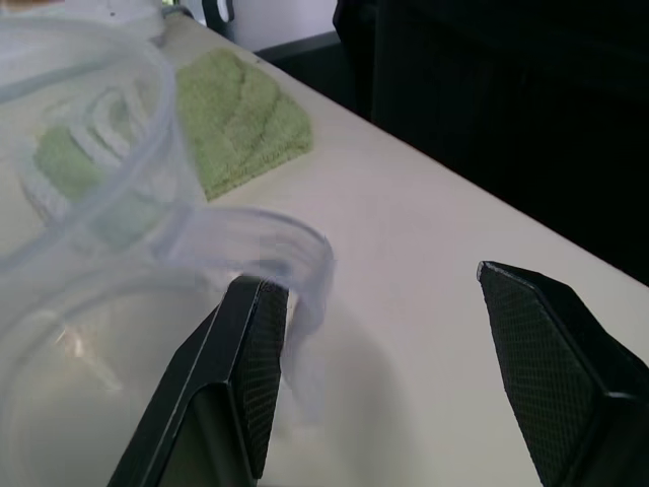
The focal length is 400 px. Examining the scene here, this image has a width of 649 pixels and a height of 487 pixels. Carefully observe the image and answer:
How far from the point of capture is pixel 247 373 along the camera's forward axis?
64mm

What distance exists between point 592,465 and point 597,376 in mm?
14

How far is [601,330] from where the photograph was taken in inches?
2.54

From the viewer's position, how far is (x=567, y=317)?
6.7cm

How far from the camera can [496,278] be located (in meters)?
0.09

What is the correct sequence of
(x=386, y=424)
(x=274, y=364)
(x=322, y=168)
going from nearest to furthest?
(x=274, y=364)
(x=386, y=424)
(x=322, y=168)

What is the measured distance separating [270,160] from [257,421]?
180mm

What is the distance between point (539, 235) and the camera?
0.19 metres

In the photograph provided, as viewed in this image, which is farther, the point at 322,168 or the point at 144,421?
the point at 322,168

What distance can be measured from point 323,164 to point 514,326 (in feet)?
0.54

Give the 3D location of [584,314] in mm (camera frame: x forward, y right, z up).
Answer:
(68, 45, -12)

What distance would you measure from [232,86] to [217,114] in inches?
1.23

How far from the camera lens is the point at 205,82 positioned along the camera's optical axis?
0.26 metres

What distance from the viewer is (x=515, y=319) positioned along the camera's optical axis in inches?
3.15

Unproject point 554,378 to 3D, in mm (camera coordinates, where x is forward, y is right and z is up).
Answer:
(66, 39, -22)

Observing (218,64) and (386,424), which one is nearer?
(386,424)

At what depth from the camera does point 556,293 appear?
73mm

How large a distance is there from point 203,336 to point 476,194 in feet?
0.59

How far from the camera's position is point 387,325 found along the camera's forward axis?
0.482 ft

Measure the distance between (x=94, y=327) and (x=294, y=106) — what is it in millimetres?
185

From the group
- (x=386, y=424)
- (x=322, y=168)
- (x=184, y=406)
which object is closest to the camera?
(x=184, y=406)

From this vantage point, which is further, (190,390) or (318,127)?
(318,127)

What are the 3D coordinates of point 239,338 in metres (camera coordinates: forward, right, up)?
(0.064, -0.013, -0.015)
